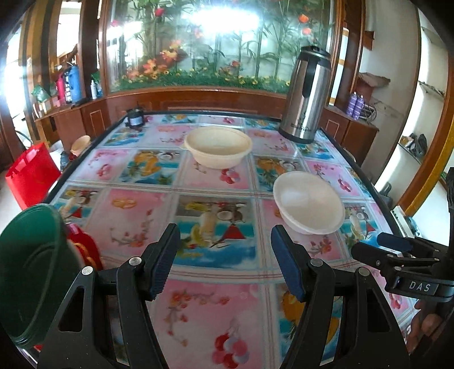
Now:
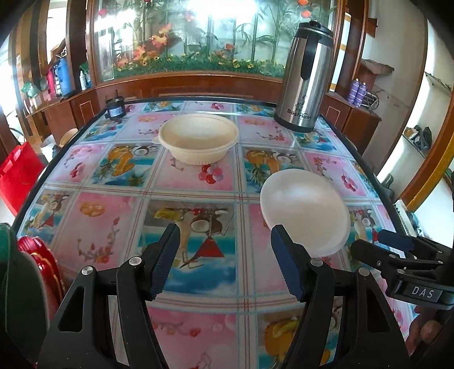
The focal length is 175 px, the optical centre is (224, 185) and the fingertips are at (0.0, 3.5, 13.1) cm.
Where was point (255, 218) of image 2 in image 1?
[268, 210]
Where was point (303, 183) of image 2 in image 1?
[306, 183]
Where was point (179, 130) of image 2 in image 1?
[202, 140]
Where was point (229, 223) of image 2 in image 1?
[248, 213]
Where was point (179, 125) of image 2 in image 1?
[200, 135]
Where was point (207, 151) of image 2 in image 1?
[227, 158]
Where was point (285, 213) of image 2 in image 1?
[293, 206]
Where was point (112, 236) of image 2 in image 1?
[146, 225]
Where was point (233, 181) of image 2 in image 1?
[248, 182]
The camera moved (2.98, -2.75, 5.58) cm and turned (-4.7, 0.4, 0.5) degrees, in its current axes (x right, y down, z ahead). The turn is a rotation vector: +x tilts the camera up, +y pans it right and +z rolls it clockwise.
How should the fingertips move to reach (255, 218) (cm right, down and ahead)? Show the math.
Same point in image 1: (268, 210)
Lens distortion: small
With the camera's turn undone = (268, 210) rotated by (4.7, -0.4, -0.5) degrees = (267, 195)
Disparity in y = 195 - 218 = -23 px
Pixels from centre = 195 - 185 = 10 px
Depth = (focal length * move down - pixels from centre * move ahead) / disparity = (175 * (-2.75) - 10 * 5.58) / (-23) = (-481.25 - 55.8) / (-23) = -537.05 / (-23) = 23.3 cm
Right of the camera = (x - centre x) * depth / focal length = (255 - 224) * 23.3 / 175 = 4.1 cm
Down from the camera = (y - centre y) * depth / focal length = (218 - 185) * 23.3 / 175 = 4.4 cm
From the fingertips = (right, down, depth) - fingertips = (4.1, 4.4, 23.3) - (0.0, 3.5, 13.1) = (4.1, 0.9, 10.2) cm
Would closing now pinch that exact spot? no
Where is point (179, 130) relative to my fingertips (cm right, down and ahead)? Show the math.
Same point in image 1: (202, 140)
Lens distortion: too large to triangulate
Depth by eye ~ 32.5 cm
Right of the camera ~ -8.9 cm
Down from the camera ~ -10.8 cm
From the fingertips = (right, down, depth) - fingertips = (-8.9, -10.8, 32.5) - (0.0, 3.5, 13.1) = (-8.9, -14.3, 19.4) cm
Would closing now pinch that exact spot? no
